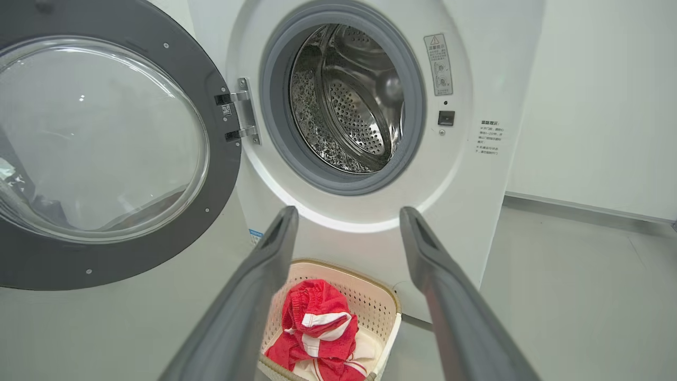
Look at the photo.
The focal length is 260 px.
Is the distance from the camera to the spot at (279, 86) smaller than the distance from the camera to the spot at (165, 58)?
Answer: No.
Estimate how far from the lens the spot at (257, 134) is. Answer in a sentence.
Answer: Seen from the camera, the spot at (257, 134) lies at a depth of 55.8 centimetres.
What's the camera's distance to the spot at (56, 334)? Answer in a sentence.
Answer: The estimated depth of the spot at (56, 334) from the camera is 59.6 centimetres.
